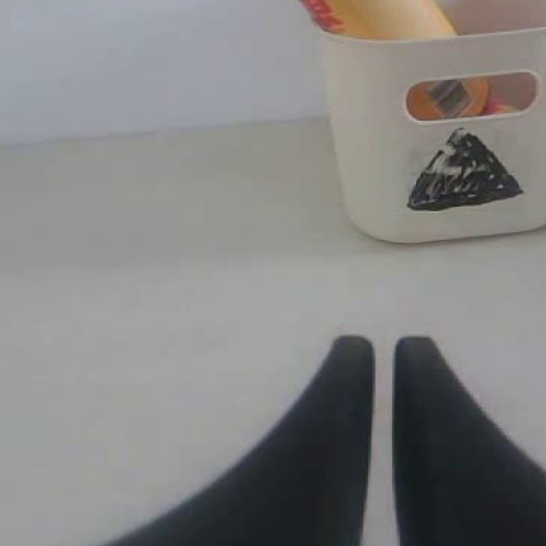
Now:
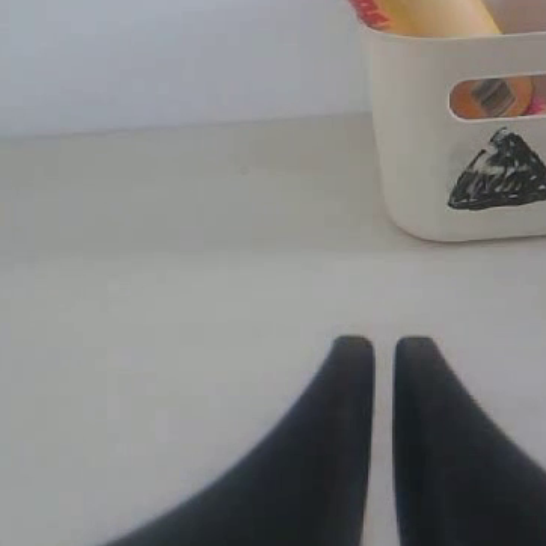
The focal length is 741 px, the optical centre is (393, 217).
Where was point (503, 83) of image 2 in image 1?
[459, 84]
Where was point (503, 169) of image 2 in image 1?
[461, 169]
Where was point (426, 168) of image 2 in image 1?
[384, 170]
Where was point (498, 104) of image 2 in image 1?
[455, 105]
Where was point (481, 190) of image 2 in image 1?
[440, 191]
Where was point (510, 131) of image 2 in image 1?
[467, 132]
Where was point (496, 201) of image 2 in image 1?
[456, 201]
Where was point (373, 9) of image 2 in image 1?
[326, 12]
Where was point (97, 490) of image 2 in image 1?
[54, 509]
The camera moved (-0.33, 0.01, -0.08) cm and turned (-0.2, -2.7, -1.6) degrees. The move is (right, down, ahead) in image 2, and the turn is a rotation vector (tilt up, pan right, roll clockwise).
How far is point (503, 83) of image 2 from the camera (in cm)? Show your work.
Same point in image 1: (459, 84)
Lens distortion: small
Corrected for the turn = (459, 84) rotated by (0.2, 2.7, 1.6) degrees = (498, 83)
Disparity in x = 498 − 503 = -5 px, too small to triangulate
Depth ≈ 44.3 cm
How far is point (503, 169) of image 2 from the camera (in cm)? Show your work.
Same point in image 1: (461, 169)
Lens distortion: small
Corrected for the turn = (461, 169) rotated by (0.2, 2.7, 1.6) degrees = (498, 169)
Disparity in x = 498 − 503 = -5 px, too small to triangulate
Depth ≈ 43.8 cm
